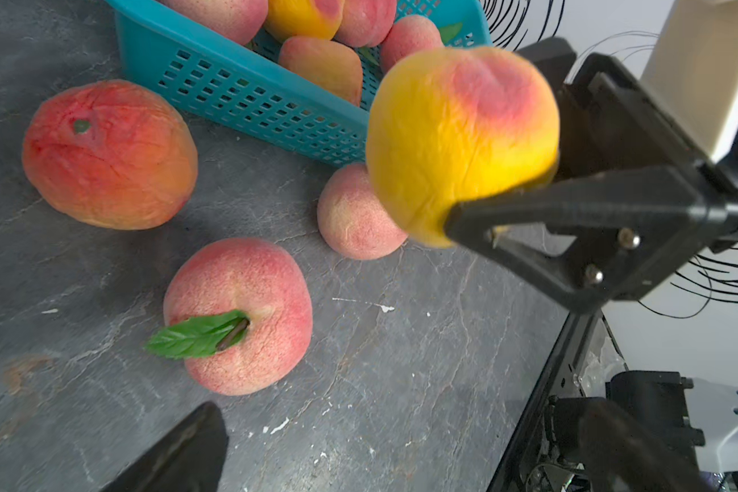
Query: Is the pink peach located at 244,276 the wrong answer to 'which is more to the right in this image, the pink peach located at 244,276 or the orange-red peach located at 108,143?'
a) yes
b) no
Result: b
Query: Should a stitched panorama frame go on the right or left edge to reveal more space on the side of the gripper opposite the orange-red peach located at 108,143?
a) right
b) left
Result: a
